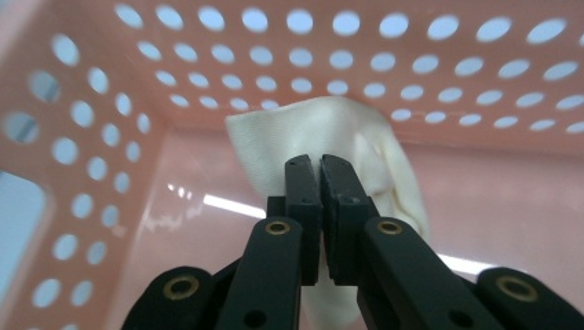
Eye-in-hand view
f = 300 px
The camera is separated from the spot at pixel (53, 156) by 10 cm.
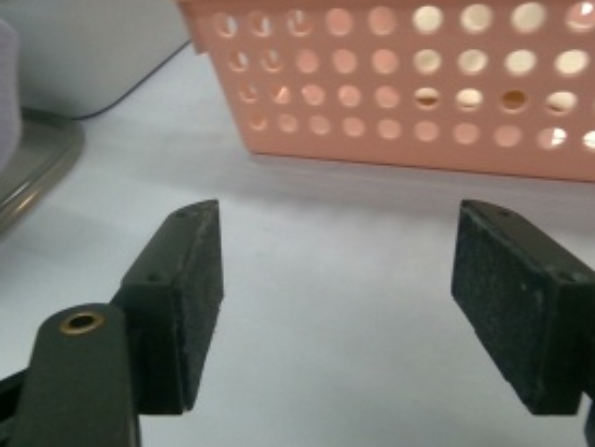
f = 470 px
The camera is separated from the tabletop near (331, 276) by 17 cm.
